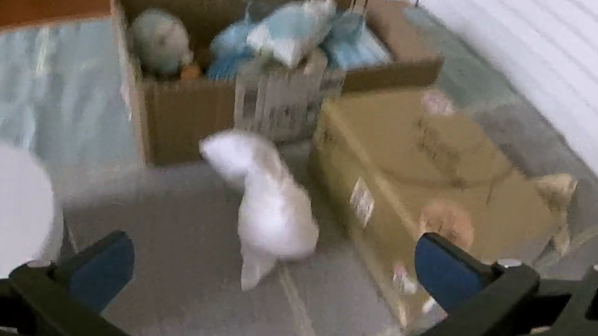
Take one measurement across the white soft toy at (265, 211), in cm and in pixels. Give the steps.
Real size ≈ 7.7 cm
Opposite edges: (241, 130), (281, 261)
Size in pixels = sqrt((281 - 241)^2 + (261 - 130)^2) = 137 px
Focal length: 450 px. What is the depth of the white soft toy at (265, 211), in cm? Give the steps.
Depth = focal length * real size / size in pixels = 450 * 7.7 / 137 = 25.3 cm
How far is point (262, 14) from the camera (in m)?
0.38
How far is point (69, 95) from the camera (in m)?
0.33
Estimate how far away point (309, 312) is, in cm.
22.3
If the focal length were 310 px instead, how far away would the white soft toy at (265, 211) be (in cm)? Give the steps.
Depth = focal length * real size / size in pixels = 310 * 7.7 / 137 = 17.4 cm
